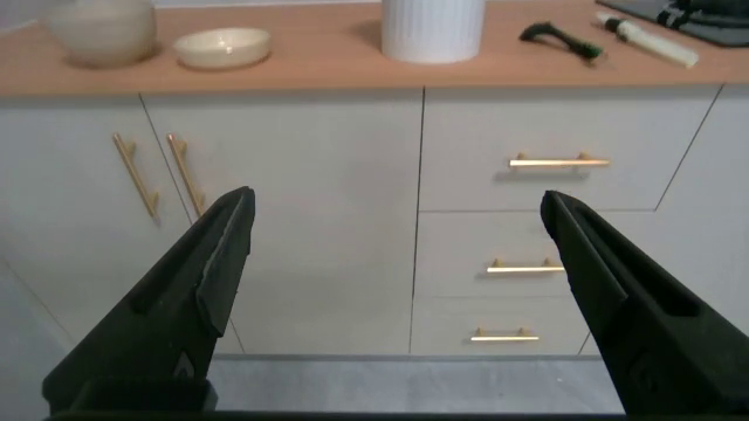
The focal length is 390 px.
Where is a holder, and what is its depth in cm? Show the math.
Pixel: (433, 29)
Edge pixels: (382, 32), (481, 32)
Size in pixels = 481 - 382 = 99 px
Actual size: about 13.1 cm
Depth = focal length * actual size / size in pixels = 390 * 13.1 / 99 = 51.6 cm
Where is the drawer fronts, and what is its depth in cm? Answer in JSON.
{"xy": [559, 160], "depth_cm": 55.9}
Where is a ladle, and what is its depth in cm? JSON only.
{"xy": [562, 39], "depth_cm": 54.7}
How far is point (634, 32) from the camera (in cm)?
57.9
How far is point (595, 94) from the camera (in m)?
0.495
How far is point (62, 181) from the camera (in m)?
0.602
